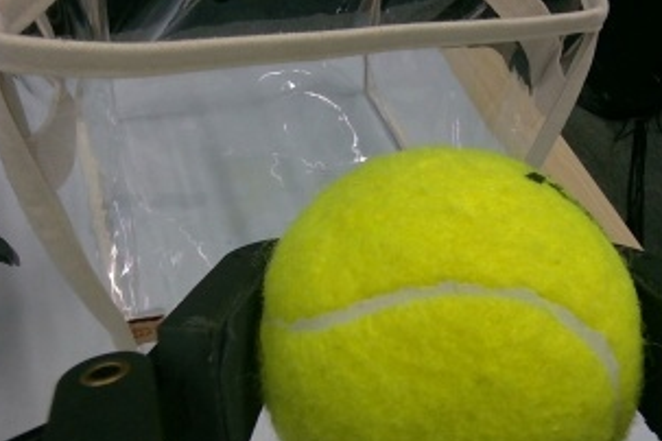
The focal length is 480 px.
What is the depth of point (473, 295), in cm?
6.1
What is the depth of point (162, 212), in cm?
34.3
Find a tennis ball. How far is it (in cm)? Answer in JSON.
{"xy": [451, 337], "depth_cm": 6.0}
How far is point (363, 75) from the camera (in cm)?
45.0
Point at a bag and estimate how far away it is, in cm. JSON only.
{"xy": [193, 97], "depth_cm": 40.2}
